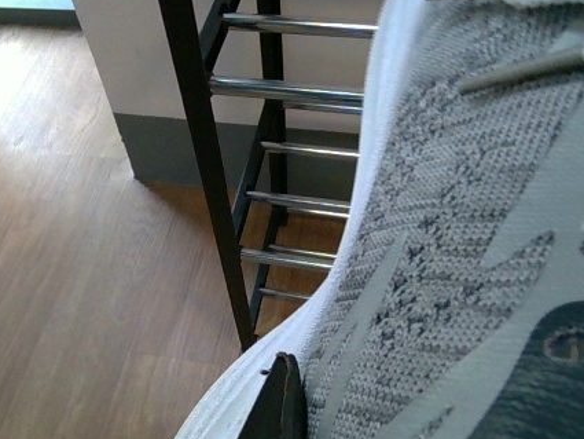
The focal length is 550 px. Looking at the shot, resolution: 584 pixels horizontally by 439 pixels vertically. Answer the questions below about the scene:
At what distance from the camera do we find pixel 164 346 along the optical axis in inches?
26.76

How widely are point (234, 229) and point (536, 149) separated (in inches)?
13.43

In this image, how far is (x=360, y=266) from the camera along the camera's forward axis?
93mm

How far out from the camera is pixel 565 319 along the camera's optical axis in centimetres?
6.6

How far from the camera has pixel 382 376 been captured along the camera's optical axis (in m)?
0.076

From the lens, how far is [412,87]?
0.107 meters

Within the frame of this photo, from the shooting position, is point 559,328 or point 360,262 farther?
point 360,262

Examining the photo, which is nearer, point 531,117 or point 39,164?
point 531,117

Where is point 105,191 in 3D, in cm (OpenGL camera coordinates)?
(-29.8, 4.4, -85.9)

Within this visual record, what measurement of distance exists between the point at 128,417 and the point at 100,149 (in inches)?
18.65

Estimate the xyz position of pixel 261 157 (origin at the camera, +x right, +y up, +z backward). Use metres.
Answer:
(-0.028, 0.055, -0.495)

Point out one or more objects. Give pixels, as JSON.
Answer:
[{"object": "grey skirting board", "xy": [173, 150]}, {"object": "black rack post", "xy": [193, 123]}]

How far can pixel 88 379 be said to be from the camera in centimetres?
66.7

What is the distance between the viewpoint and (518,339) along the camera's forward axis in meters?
0.068

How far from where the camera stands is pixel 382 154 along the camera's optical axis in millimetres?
107

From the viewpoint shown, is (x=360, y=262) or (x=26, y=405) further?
(x=26, y=405)

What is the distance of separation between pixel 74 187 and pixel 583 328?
2.928 ft
